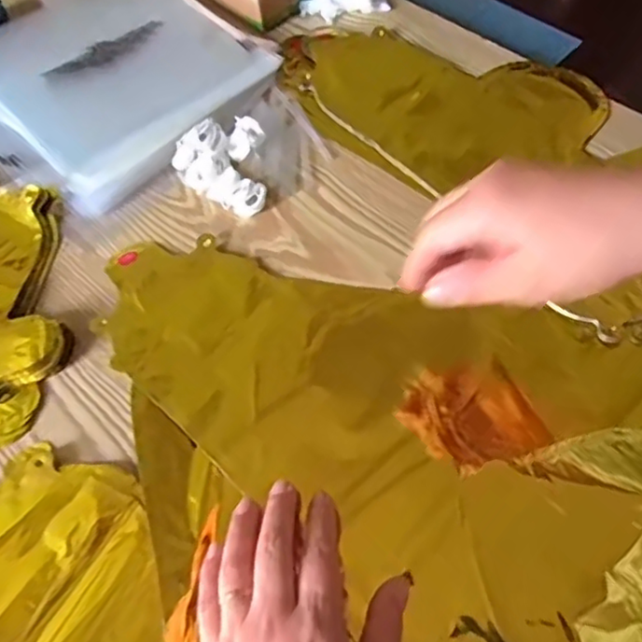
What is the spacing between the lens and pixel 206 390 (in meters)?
0.431

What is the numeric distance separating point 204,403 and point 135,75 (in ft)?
1.053

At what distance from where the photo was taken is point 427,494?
1.281 ft

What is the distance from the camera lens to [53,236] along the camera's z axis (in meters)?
0.510

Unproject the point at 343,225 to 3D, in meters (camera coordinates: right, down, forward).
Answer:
(0.018, -0.075, 0.495)

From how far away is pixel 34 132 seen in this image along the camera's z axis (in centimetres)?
54.6

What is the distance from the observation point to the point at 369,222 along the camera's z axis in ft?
1.625

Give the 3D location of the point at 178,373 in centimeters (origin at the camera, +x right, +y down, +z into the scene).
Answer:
(-9.3, 3.3, 43.8)

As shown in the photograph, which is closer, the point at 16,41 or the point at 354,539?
the point at 354,539

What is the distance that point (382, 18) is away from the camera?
0.627 metres

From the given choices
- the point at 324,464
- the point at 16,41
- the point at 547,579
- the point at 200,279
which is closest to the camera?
the point at 547,579

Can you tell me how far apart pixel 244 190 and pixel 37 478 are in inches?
9.50

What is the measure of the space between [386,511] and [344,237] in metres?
0.203

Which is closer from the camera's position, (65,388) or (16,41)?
(65,388)

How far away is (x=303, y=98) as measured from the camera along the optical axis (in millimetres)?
570

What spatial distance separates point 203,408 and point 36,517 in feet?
0.354

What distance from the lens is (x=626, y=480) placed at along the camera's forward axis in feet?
1.207

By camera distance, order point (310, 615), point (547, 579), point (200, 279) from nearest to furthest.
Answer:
point (310, 615) < point (547, 579) < point (200, 279)

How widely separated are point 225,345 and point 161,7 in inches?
14.42

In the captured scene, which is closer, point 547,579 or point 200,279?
point 547,579

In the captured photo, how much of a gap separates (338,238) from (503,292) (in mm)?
208

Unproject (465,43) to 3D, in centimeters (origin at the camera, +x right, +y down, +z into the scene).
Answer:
(13.8, -26.6, 58.9)

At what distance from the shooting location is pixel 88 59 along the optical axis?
58.0cm
